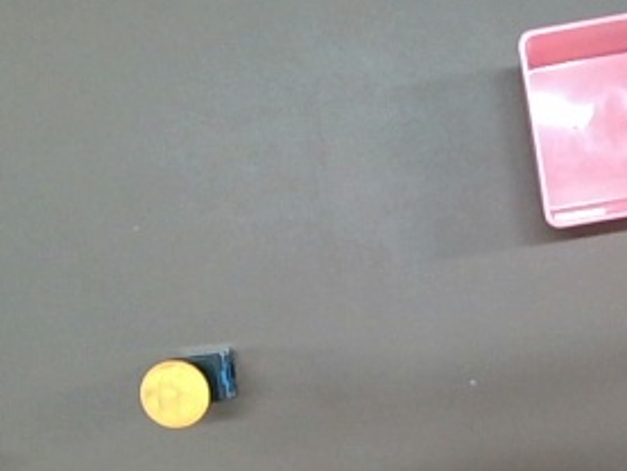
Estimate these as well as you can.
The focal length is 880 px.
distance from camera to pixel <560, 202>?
54.9 centimeters

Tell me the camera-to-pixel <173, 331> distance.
58.5 centimeters

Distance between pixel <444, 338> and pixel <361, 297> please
6.0 centimeters

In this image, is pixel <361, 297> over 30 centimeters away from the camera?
yep

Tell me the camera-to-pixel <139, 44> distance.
58.5 centimeters

